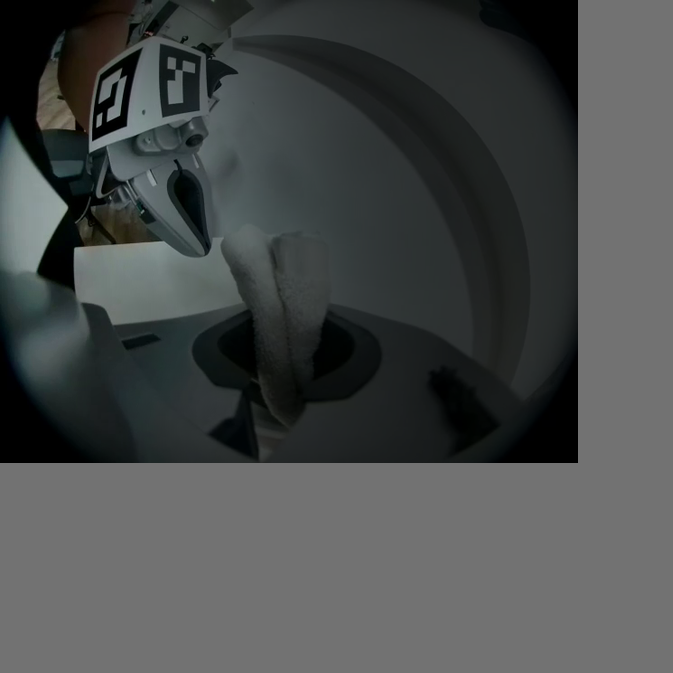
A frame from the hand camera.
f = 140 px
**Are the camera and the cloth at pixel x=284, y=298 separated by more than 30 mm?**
yes

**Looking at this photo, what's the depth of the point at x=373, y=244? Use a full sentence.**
Measured from the camera, the point at x=373, y=244 is 389 mm away.

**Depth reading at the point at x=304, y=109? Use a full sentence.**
From the viewpoint of this photo, the point at x=304, y=109 is 512 mm away.

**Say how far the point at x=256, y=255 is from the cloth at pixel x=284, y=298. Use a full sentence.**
The actual distance between the point at x=256, y=255 and the cloth at pixel x=284, y=298 is close to 29 mm.

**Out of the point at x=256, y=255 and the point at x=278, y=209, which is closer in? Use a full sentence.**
Weighing the point at x=256, y=255 against the point at x=278, y=209 for camera distance, the nearer is the point at x=256, y=255.

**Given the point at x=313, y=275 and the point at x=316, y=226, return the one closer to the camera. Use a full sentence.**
In the depth comparison of the point at x=313, y=275 and the point at x=316, y=226, the closer one is the point at x=313, y=275.

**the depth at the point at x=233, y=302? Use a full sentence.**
Along the camera's viewing axis, the point at x=233, y=302 is 269 mm out.

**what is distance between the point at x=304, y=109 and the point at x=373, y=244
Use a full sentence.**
The actual distance between the point at x=304, y=109 and the point at x=373, y=244 is close to 648 mm.

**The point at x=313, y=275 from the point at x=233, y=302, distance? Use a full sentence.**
As the crow flies, the point at x=313, y=275 to the point at x=233, y=302 is 278 mm.

